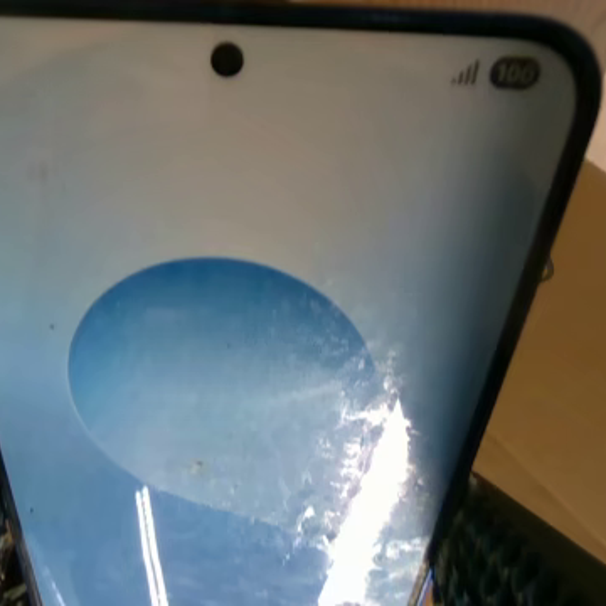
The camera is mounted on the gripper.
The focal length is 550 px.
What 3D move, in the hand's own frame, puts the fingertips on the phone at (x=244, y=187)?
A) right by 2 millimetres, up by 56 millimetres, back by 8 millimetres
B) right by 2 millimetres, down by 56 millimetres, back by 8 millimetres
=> A
